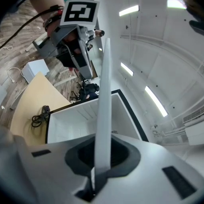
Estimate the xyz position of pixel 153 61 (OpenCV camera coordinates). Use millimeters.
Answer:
(1937, -1578, 1564)

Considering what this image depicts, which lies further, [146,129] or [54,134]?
[146,129]

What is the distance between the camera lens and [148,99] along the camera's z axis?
2.384m

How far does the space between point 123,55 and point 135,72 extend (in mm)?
1507

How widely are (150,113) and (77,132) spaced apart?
10.310 ft

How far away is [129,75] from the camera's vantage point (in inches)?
125.55

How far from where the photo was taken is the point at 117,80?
4.409 m

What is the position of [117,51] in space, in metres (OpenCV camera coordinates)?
(0.926, -3.229, 3.069)

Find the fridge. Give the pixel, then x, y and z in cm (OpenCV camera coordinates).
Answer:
[77, 119], at (-17.1, 12.0, 39.6)

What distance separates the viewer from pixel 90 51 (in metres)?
4.604

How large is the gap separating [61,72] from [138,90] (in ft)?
12.152

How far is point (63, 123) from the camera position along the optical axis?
14.53 inches

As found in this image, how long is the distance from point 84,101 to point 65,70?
2.261 metres

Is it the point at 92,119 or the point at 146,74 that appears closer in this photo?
the point at 92,119

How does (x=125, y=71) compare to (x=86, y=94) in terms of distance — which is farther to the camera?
(x=125, y=71)

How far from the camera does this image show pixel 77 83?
11.622ft

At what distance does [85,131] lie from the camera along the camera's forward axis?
1.372ft

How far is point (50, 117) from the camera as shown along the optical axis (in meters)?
0.292
